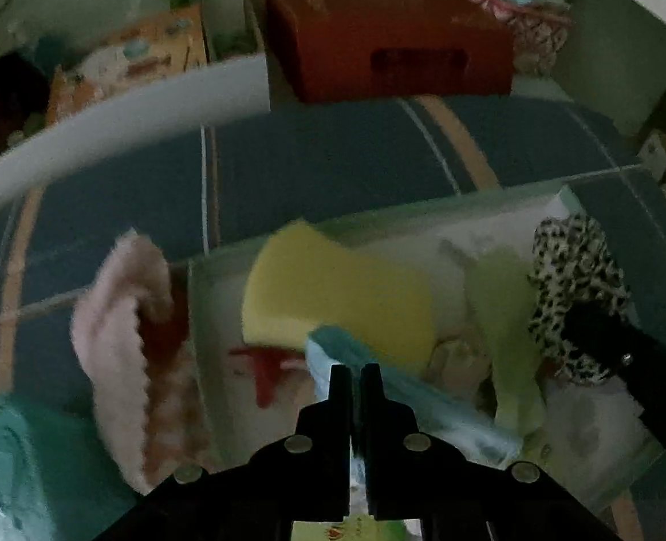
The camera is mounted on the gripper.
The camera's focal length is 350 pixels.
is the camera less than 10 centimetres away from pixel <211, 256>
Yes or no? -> No.
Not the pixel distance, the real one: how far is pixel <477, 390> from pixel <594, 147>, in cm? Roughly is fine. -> Taking depth into account, pixel <477, 390> and pixel <594, 147> are 35 centimetres apart.
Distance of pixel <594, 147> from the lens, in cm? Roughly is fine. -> From where the picture was taken, pixel <594, 147> is about 32 centimetres away.
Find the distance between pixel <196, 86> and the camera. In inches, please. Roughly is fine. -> From where the picture was taken, pixel <196, 86> is about 12 inches away.
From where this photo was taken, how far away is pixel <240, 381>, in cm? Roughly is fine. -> Pixel <240, 381> appears at a camera distance of 20 centimetres.
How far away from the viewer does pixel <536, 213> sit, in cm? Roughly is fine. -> Measured from the camera, pixel <536, 213> is 26 centimetres away.
